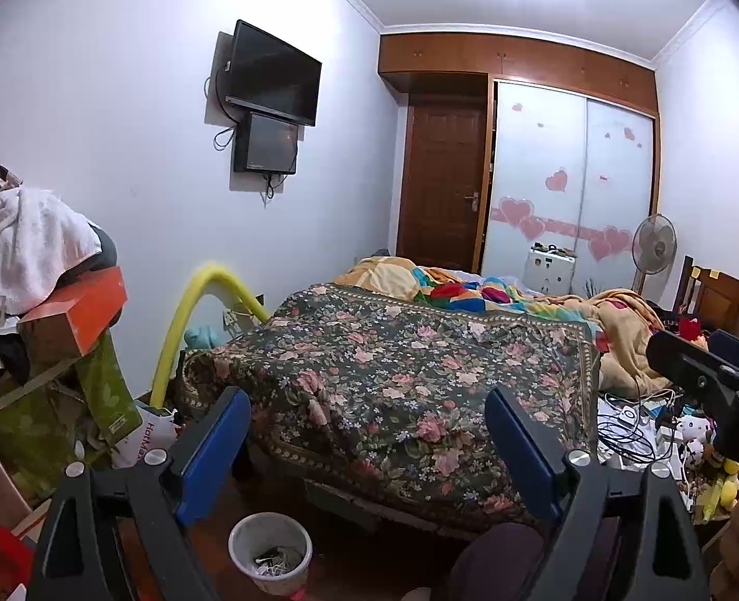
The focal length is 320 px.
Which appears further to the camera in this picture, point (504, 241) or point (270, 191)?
point (504, 241)

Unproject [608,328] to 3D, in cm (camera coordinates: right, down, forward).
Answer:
(81.3, 9.3, 87.0)

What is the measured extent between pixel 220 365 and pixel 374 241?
98.81 inches

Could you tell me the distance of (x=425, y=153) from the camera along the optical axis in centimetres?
298.1

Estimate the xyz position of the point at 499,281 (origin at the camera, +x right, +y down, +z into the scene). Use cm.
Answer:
(61.3, -9.1, 143.0)

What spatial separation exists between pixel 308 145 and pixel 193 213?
0.912 m

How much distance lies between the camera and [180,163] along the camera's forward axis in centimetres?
101.7

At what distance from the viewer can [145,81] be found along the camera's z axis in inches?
28.71

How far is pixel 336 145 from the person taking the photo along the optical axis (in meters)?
2.035

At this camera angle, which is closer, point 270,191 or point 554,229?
point 270,191

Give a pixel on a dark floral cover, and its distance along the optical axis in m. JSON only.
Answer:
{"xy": [398, 379], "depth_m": 0.703}

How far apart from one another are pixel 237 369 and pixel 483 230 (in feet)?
7.328

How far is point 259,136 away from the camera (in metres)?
1.279

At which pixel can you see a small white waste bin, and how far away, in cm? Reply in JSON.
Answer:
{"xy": [270, 551], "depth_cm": 60.6}

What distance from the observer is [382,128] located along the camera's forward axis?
267.3 centimetres

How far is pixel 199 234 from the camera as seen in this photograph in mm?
1206

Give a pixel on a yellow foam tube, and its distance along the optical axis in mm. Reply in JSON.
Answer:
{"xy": [176, 327], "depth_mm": 1129}

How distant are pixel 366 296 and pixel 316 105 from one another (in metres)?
1.243

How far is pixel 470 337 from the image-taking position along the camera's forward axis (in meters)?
0.901

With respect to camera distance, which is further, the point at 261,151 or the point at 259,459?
the point at 261,151
